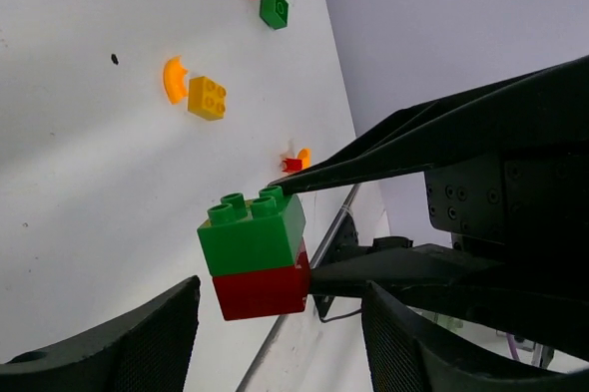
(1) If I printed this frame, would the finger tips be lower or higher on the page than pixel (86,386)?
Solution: Higher
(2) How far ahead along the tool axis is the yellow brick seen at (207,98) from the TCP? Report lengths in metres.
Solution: Around 0.256 metres
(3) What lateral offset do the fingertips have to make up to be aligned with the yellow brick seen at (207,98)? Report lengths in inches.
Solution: Left by 3.2 inches
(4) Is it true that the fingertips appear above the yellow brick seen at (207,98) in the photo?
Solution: No
